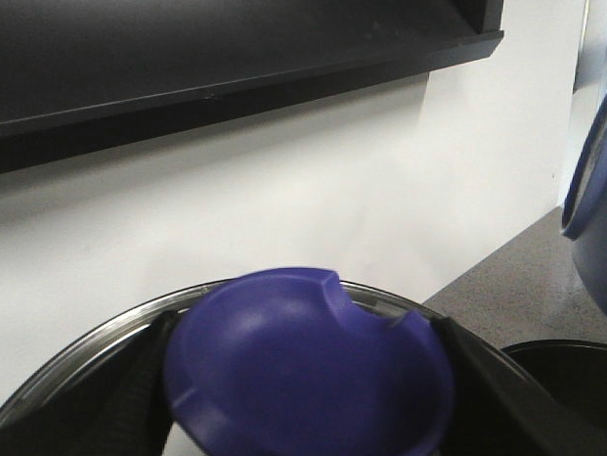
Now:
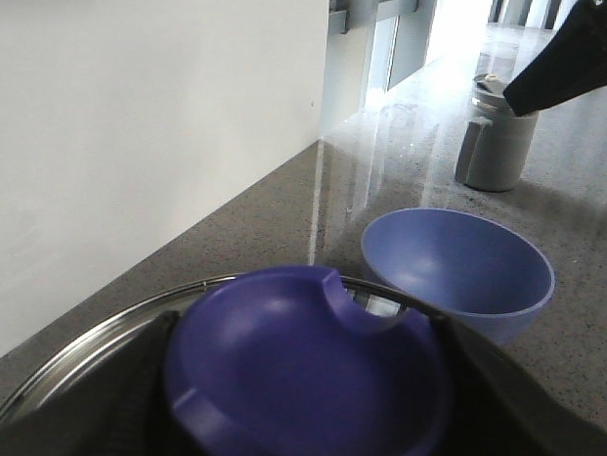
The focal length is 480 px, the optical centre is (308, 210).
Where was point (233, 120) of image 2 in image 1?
[489, 196]
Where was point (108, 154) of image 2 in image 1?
[412, 226]
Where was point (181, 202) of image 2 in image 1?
[448, 260]
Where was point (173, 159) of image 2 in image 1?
[447, 228]
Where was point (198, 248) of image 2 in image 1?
[462, 298]
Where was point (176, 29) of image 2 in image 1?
[459, 137]
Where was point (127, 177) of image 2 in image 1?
[419, 242]
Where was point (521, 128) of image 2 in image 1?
out of view
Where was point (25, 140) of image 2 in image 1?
[374, 220]
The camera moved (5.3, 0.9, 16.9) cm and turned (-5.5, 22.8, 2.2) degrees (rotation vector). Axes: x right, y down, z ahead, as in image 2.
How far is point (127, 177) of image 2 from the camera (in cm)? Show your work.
In image 1: (419, 242)
Lens distortion: small
With the camera's turn undone = (419, 242) rotated by (5.5, -22.8, -2.2) degrees = (225, 195)
Shift in x = 225 - 127 = 98 px
Pixels from centre = 225 - 308 = -83 px
Depth = (focal length × move right - pixels from centre × move ahead) / shift = (480 × 5.3 - (-83) × 16.9) / 98 = (2544 - (-1402.7)) / 98 = 3946.7 / 98 = 40.3 cm
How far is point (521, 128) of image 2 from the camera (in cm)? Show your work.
In image 1: out of view, so can't triangulate
Depth by eye ≈ 59.8 cm
